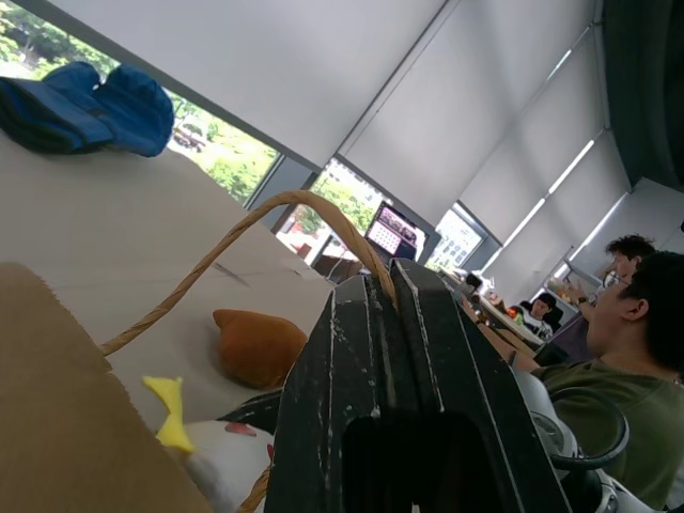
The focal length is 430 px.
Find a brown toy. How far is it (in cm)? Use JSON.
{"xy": [260, 346], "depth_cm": 34.8}
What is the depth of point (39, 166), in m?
0.425
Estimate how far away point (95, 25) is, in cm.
81.0
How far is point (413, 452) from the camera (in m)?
0.061
